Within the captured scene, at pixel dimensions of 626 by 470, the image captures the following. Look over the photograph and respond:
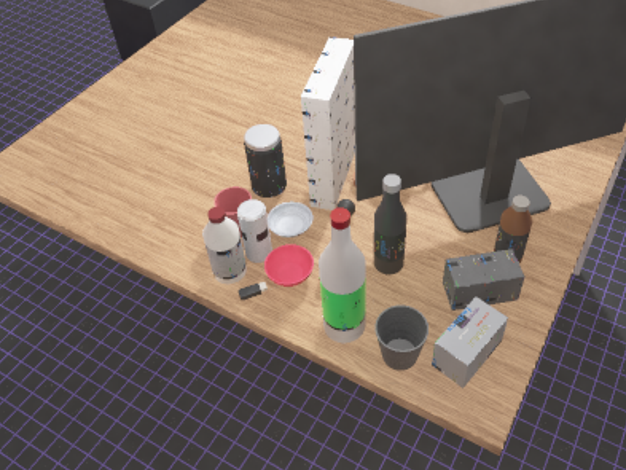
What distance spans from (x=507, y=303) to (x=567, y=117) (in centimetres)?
39.8

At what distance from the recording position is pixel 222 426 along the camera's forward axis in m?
2.056

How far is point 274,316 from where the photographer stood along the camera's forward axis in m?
1.245

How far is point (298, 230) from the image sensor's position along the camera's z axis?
136.9 centimetres

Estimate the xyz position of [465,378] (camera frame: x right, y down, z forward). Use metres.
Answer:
(0.253, 0.237, 1.104)

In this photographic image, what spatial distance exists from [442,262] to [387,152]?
0.253 meters

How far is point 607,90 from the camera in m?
1.262

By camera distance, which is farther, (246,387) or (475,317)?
(246,387)

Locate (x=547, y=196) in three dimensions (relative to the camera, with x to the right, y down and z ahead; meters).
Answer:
(0.499, -0.080, 1.379)

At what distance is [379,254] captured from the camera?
1250 mm

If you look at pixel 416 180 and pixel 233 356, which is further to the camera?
pixel 233 356

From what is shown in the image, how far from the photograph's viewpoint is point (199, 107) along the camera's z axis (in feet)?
5.411

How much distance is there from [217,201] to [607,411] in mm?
1403

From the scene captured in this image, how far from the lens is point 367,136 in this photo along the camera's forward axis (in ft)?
3.824

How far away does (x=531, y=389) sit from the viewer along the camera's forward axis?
2058 mm

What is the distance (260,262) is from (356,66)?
458 mm
